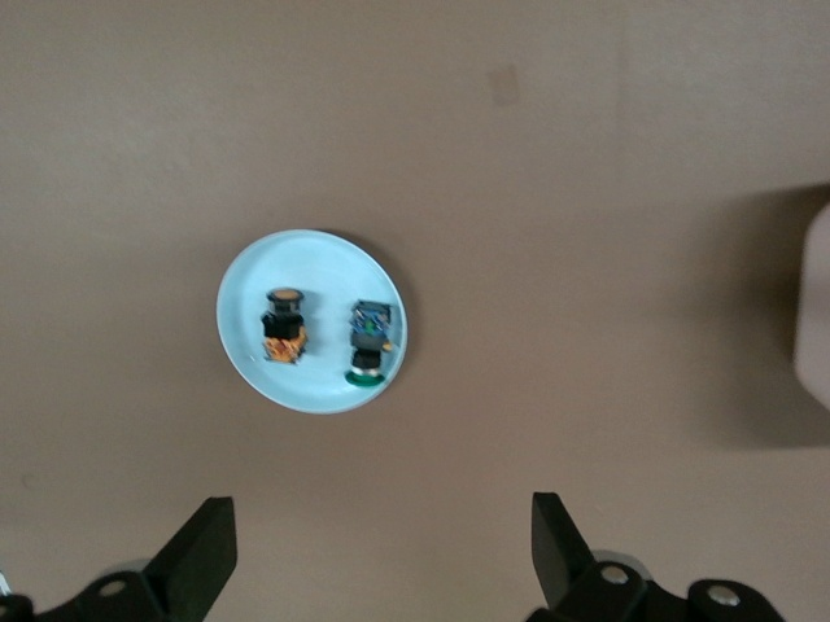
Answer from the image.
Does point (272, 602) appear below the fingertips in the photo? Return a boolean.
True.
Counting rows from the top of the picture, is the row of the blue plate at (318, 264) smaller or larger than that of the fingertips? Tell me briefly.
The row number is smaller for the blue plate at (318, 264).
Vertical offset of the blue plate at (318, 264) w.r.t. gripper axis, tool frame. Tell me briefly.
The blue plate is 8.3 centimeters up.
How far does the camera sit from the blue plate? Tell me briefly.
The depth is 47.9 centimeters.
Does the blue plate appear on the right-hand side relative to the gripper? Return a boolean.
False
